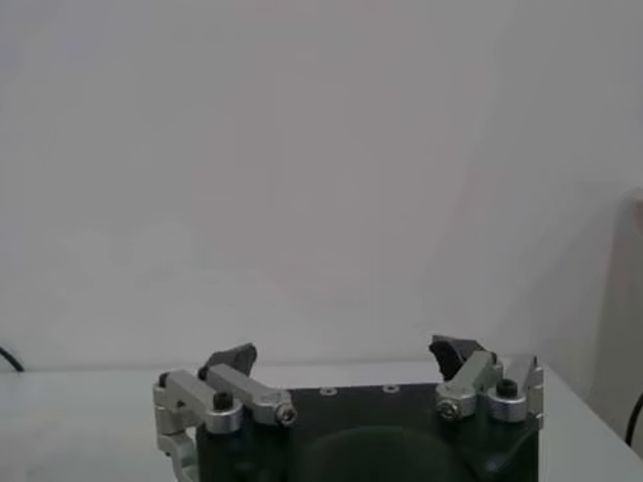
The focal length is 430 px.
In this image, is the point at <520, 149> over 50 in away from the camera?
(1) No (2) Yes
(1) No
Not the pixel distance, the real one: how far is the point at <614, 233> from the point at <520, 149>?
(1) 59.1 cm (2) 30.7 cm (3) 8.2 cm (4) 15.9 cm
(4) 15.9 cm
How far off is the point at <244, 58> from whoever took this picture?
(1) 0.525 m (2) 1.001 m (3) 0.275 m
(1) 0.525 m
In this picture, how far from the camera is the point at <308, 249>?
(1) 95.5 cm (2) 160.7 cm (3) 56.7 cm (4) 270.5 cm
(3) 56.7 cm
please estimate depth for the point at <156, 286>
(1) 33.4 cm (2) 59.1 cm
(2) 59.1 cm
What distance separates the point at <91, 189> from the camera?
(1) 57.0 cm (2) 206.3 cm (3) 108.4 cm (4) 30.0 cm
(1) 57.0 cm
